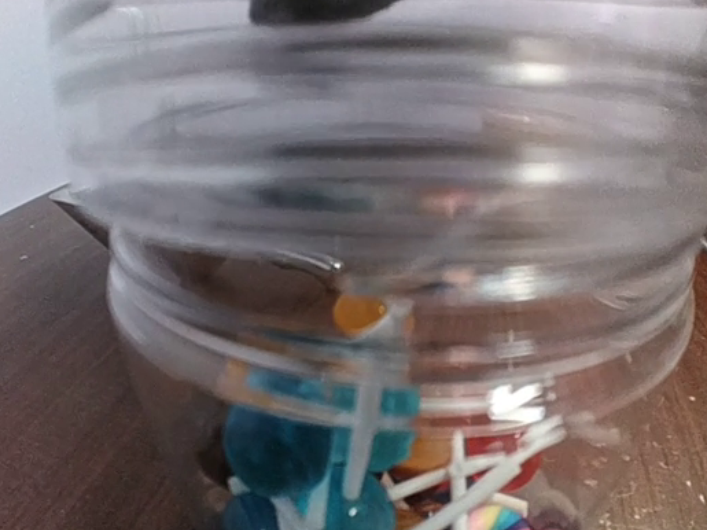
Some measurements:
1. What's the camera depth reading for the point at [32, 317]? Use a full sentence.
The depth of the point at [32, 317] is 22.6 cm.
2. In this picture, how far from the camera is the point at [30, 400]? Use a full sentence.
In camera coordinates, the point at [30, 400] has a depth of 16.5 cm.
3. Say whether the point at [131, 435] is located less than 10 cm from the camera that shot this. Return a boolean.
false
